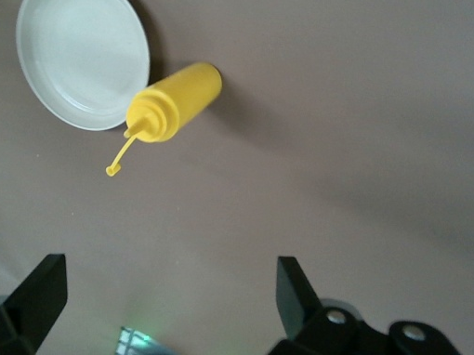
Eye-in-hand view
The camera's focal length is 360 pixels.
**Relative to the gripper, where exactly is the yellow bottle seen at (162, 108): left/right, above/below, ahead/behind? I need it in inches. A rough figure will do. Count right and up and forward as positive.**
(-1, 3, 5)

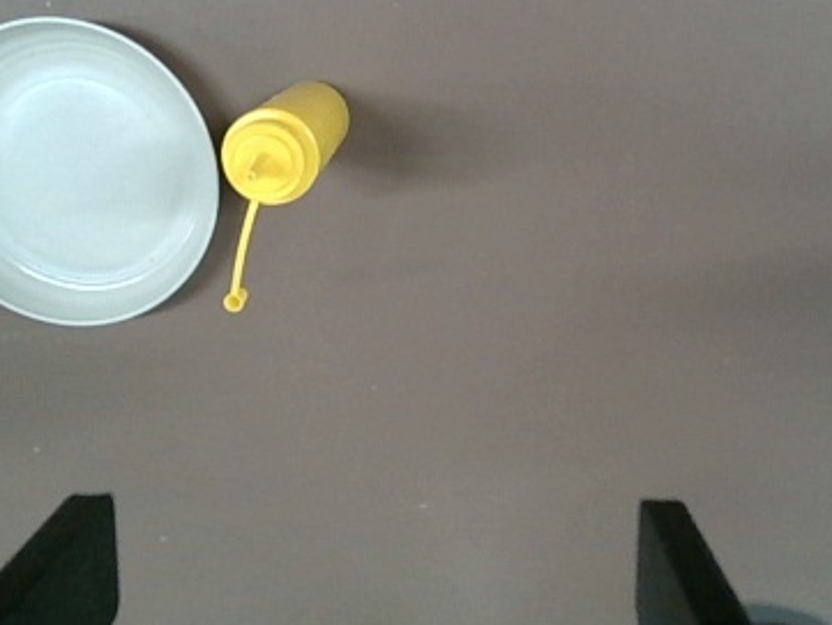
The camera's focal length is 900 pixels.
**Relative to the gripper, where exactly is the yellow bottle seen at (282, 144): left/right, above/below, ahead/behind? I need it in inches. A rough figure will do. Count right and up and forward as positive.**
(-2, 2, 10)

